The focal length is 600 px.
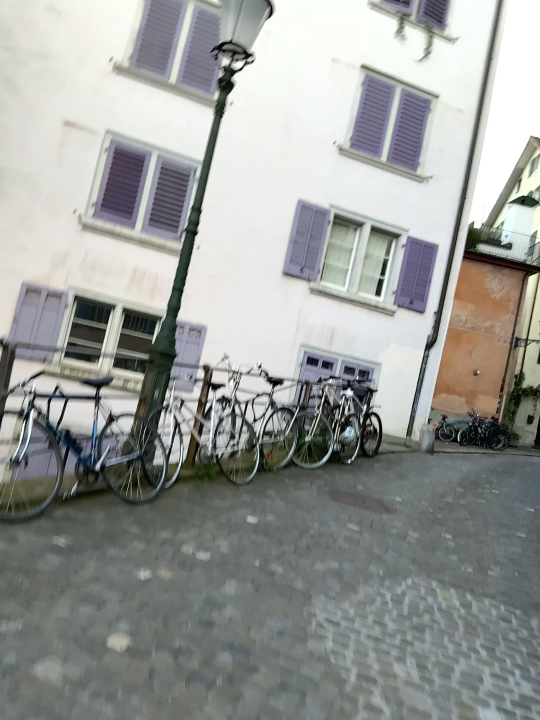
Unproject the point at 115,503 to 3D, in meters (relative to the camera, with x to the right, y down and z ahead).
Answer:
(-1.02, 1.01, 4.00)

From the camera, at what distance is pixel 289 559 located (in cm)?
365

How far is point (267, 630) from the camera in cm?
267

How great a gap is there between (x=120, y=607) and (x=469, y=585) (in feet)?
7.88

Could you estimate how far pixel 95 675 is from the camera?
6.82 ft

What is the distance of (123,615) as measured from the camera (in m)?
2.52

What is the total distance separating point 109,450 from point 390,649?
7.30 feet

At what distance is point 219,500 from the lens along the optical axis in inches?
182

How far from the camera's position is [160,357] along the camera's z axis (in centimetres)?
486

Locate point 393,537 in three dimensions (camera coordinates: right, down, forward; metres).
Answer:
(0.96, 1.42, 4.62)

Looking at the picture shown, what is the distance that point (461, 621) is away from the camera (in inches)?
129

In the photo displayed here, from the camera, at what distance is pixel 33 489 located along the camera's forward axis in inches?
146

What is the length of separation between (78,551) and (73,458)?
942 millimetres

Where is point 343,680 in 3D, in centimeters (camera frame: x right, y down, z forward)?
(30, 131, 241)

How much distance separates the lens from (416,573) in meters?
3.89
